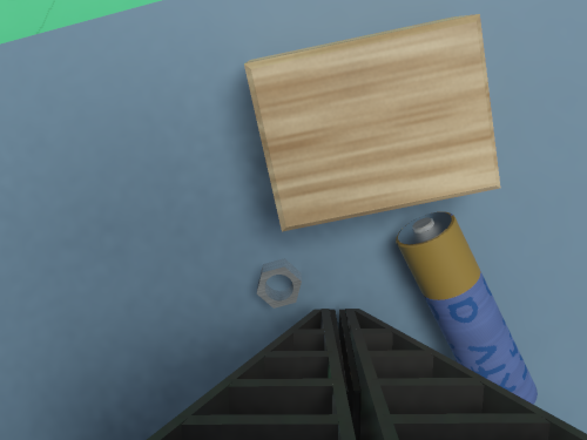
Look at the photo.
1. How far should the fingers shift up or down, in the wrist frame, to be in line with the block (inches)? A rough figure will do. Just the number. Count down as positive.
-2
2. Sideways move to line up with the battery, please. (in inches) A rough figure will do. Just the number. Count right as positive.
1
3. Camera distance of the nut (inches)? A rough figure will do. Just the number.
5
4. How much should the claw move across and up or down to aim at point column 511, row 110 (inches)? A rough figure will do. Just the number. Positive means right and down.
2, -2
5. What's the lateral misalignment of point column 524, row 208 relative to the jaws (inches)? A rough figure will do. Just the number. Positive means right.
2
